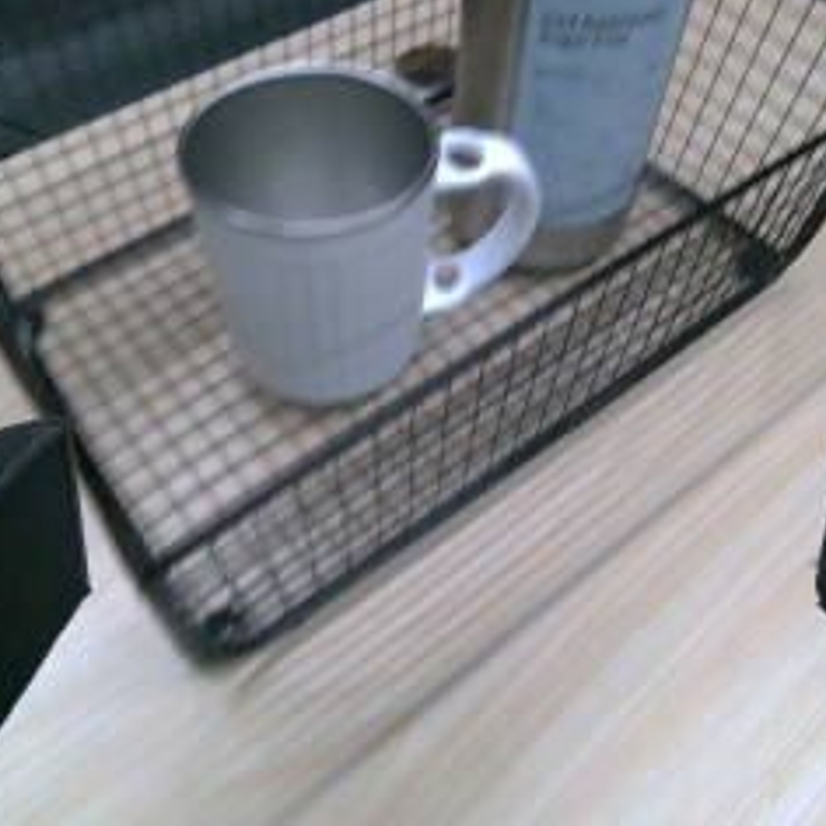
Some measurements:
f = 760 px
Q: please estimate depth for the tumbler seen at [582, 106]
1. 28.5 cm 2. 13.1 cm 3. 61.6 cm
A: 1
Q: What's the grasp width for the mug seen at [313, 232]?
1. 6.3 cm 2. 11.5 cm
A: 2
